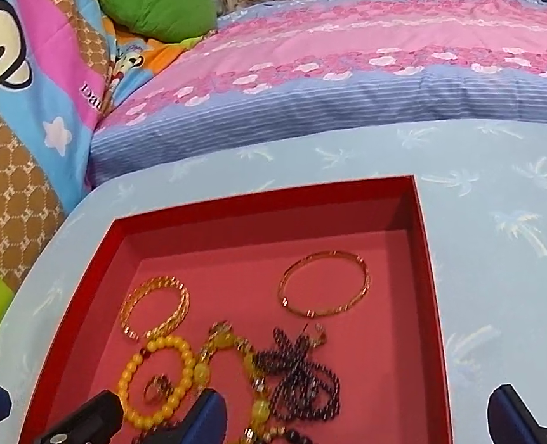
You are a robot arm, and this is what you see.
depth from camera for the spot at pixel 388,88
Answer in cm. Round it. Along the camera's viewing axis, the spot at pixel 388,88 is 44 cm out.
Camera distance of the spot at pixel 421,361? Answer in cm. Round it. Along the camera's viewing axis, the spot at pixel 421,361 is 20 cm out.
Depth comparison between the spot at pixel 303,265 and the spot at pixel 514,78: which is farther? Between the spot at pixel 303,265 and the spot at pixel 514,78, the greater distance from the camera belongs to the spot at pixel 514,78.
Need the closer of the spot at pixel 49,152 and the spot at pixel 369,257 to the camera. In the depth comparison of the spot at pixel 49,152 and the spot at pixel 369,257, the closer one is the spot at pixel 369,257.
